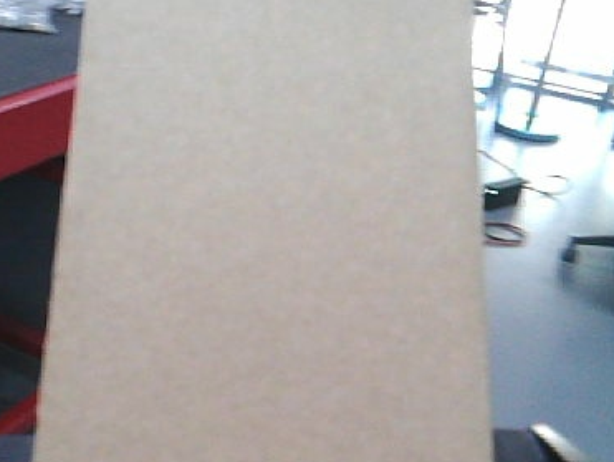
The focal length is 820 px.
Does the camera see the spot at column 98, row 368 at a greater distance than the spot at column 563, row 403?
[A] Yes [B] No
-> B
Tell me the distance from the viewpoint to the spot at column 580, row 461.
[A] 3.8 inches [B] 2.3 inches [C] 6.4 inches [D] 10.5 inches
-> A
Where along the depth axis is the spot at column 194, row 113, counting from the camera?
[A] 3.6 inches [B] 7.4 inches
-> A
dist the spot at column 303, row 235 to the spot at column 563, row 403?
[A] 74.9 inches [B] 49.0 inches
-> A
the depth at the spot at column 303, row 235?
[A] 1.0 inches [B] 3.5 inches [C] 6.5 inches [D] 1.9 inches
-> B
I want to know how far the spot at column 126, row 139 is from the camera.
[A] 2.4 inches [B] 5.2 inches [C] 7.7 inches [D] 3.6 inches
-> D
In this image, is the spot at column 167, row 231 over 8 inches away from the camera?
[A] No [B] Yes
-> A
